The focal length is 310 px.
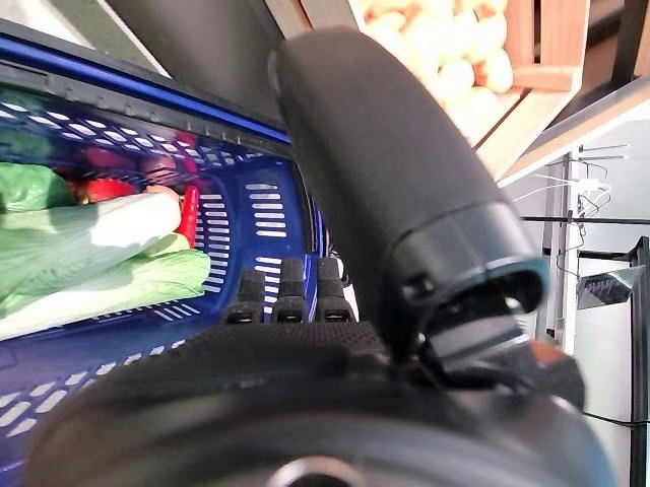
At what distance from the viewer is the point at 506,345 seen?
0.186 feet

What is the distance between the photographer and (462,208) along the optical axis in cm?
5.4

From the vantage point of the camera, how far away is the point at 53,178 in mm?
313

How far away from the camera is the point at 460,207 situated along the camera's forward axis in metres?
0.054

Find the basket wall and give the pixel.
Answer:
[234,214]

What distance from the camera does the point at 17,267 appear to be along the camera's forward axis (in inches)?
9.87

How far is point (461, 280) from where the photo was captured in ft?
0.166

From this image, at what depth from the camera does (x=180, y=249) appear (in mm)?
422

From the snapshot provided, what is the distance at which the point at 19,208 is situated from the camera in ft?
0.924
